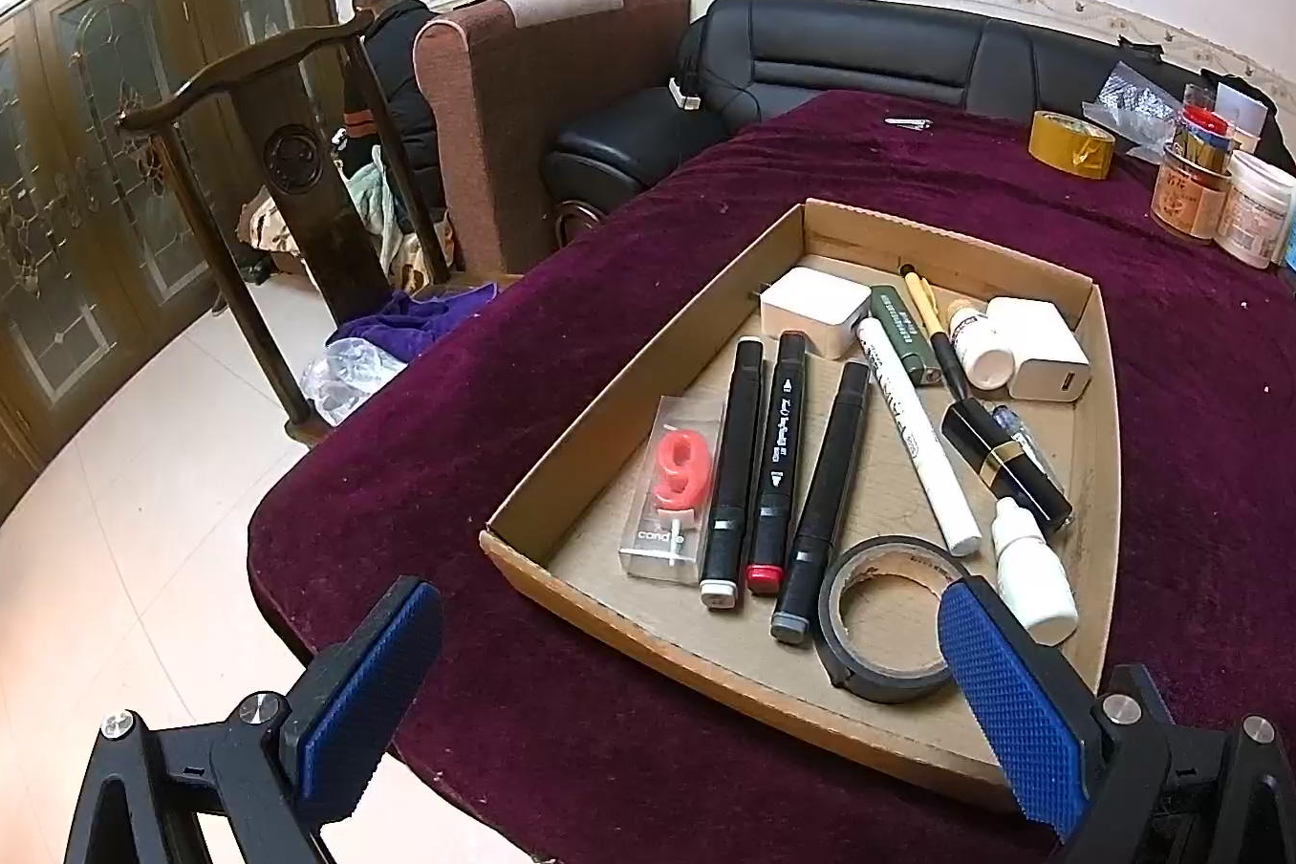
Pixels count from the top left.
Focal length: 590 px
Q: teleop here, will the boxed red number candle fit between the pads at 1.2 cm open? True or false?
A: false
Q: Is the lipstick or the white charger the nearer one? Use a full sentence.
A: Of the white charger and the lipstick, the one nearer the lens is the lipstick.
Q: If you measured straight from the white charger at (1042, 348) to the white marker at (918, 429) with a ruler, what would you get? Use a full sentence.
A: The Euclidean distance from the white charger to the white marker measures 9.2 cm.
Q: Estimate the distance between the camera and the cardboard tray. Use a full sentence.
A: Seen from the camera, the cardboard tray lies at a depth of 23.6 cm.
